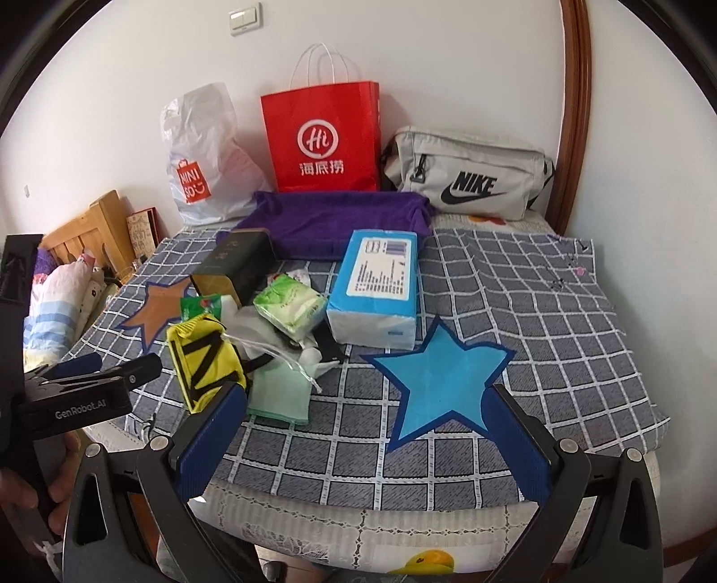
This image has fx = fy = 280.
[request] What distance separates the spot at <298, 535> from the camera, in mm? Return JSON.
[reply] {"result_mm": 164}
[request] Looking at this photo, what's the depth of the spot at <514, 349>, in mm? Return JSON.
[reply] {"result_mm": 282}
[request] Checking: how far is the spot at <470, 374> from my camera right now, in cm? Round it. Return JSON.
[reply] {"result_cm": 26}
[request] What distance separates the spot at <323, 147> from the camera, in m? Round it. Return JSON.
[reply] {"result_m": 0.50}
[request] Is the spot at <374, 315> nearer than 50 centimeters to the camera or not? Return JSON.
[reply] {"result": true}
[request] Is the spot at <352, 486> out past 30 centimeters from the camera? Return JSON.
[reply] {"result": false}
